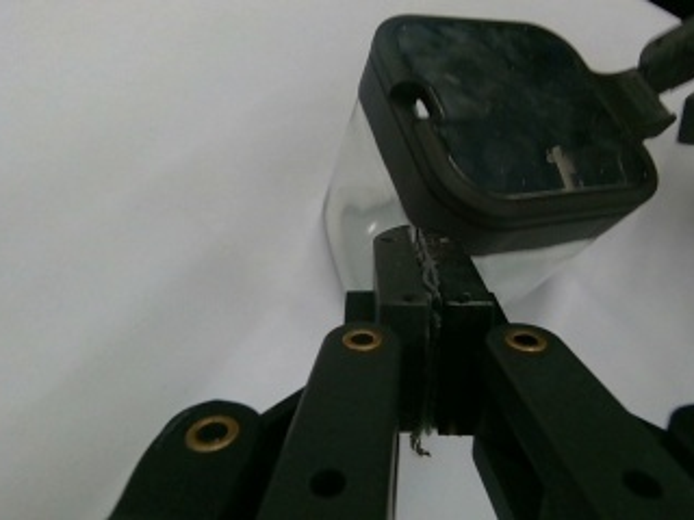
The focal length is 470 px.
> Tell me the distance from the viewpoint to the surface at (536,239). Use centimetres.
Around 12.9 centimetres.
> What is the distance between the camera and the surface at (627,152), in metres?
Around 0.132 metres.
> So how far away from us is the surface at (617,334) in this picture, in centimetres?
It's roughly 20.9 centimetres from the lens.
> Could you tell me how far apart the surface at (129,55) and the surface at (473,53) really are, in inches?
My estimate is 6.5 inches.
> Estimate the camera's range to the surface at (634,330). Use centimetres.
21.3 centimetres from the camera.
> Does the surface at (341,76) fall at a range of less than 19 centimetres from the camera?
no
